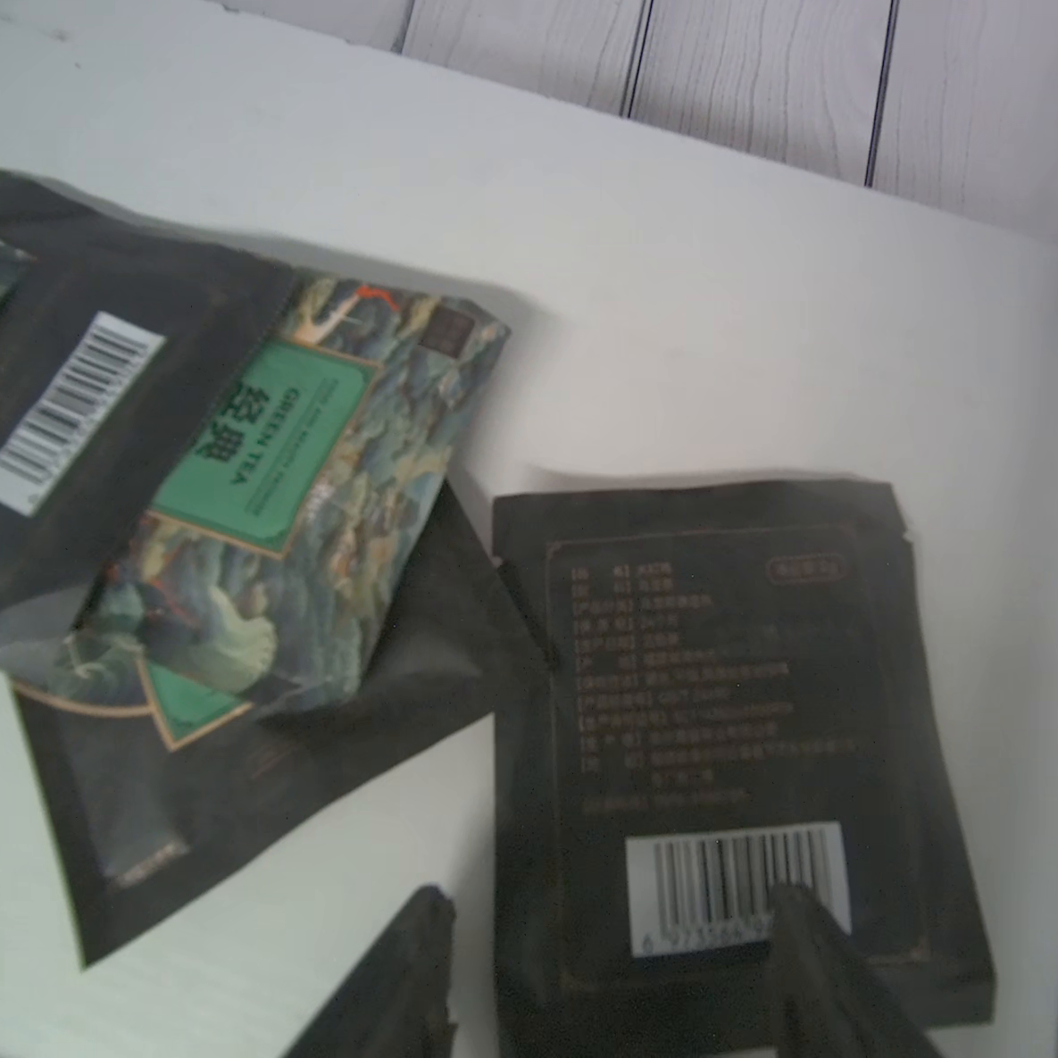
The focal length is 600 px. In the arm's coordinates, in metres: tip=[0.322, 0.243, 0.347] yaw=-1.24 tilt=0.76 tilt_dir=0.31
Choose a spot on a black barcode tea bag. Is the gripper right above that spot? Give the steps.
Black barcode tea bag: at (727, 762)
Going straight down, the gripper lands at: (620, 900)
Offset right in the image ≈ 0.016 m
Offset up in the image ≈ 0.020 m
Image right, in the arm's axes = (cos(yaw), sin(yaw)) = (cos(-1.24), sin(-1.24)) = (0.325, -0.946)
Image up, in the arm's axes = (-sin(yaw), cos(yaw)) = (0.946, 0.325)
Move = offset right · image right + offset up · image up = 0.016 · (0.325, -0.946) + 0.020 · (0.946, 0.325) = (0.024, -0.009) m
Goal = tip + move = (0.322, 0.243) + (0.024, -0.009) = (0.346, 0.234) m
Distance to move = √(0.024² + (-0.009)²) = 0.026 m
Lined up (within 0.02 m)? 0.026 ≥ 0.02, so no
